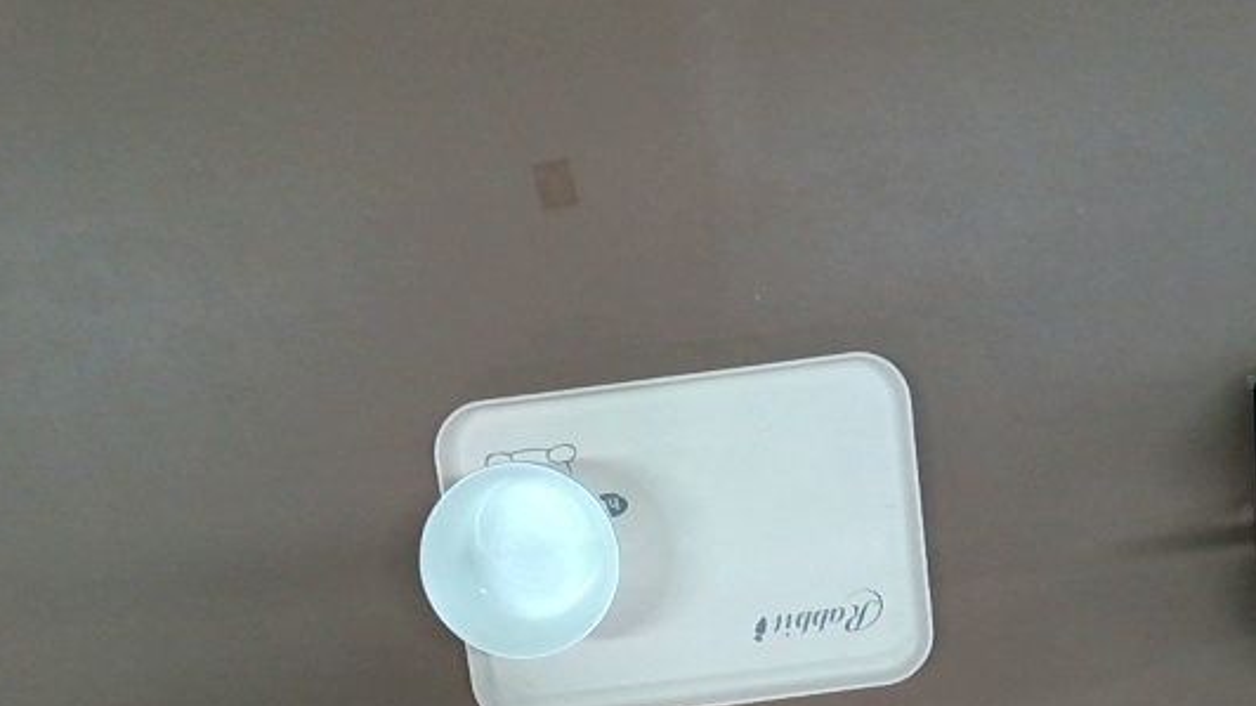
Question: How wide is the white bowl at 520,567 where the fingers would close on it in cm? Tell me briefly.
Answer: The width across the white bowl at 520,567 works out to 11.7 cm.

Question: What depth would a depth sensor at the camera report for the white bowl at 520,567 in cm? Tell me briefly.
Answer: The white bowl at 520,567 sits 58.4 cm from the camera.

